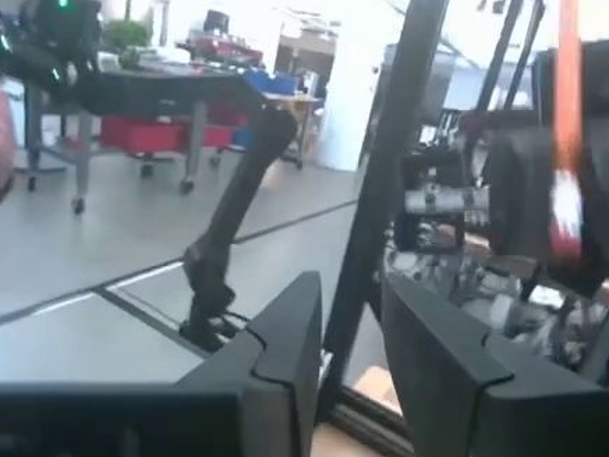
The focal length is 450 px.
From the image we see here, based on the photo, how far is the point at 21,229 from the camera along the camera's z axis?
2891 mm

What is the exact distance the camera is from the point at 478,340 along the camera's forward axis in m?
0.073

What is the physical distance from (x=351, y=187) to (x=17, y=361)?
4.300 m

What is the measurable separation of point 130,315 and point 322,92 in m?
3.911

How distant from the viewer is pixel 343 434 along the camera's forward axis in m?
0.645

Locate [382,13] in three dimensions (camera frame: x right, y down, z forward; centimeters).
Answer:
(88.4, -244.1, 507.0)

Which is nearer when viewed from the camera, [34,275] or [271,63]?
[34,275]

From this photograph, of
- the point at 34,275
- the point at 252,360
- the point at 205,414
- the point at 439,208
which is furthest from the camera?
the point at 34,275

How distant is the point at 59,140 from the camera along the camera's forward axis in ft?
12.297

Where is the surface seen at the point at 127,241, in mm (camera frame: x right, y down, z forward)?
(-1216, 91, 3077)

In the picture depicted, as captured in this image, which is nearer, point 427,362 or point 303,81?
point 427,362

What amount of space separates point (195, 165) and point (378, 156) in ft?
13.795

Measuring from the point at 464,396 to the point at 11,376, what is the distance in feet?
6.832

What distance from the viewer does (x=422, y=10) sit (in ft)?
1.512

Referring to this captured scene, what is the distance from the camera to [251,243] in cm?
358.4

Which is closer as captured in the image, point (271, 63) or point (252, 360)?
point (252, 360)

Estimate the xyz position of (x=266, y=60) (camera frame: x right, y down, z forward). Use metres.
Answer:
(-0.433, -1.930, 5.147)

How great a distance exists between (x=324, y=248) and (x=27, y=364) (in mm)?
2377

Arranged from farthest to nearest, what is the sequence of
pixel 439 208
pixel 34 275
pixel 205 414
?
pixel 34 275, pixel 439 208, pixel 205 414

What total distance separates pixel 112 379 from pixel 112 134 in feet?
8.468

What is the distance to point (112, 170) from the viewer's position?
4.505 meters

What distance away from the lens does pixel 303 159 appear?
5.757 meters

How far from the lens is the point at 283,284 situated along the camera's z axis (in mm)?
3009
